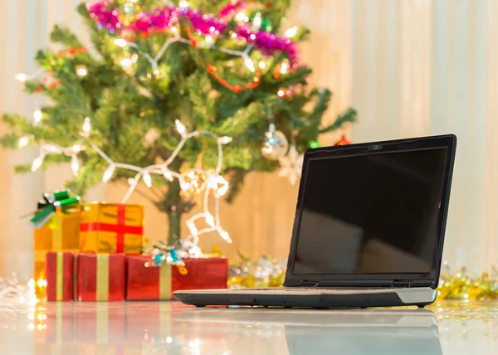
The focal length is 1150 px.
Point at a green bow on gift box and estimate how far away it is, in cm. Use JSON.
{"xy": [52, 206], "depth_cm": 208.1}
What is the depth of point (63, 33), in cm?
255.1
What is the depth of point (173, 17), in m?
2.44
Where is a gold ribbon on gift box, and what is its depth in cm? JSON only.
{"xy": [102, 278], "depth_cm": 201.4}
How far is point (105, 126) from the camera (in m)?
2.43
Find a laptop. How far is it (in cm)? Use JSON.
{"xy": [360, 230], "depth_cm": 172.2}
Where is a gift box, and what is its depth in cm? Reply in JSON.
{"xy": [54, 231], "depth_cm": 208.5}
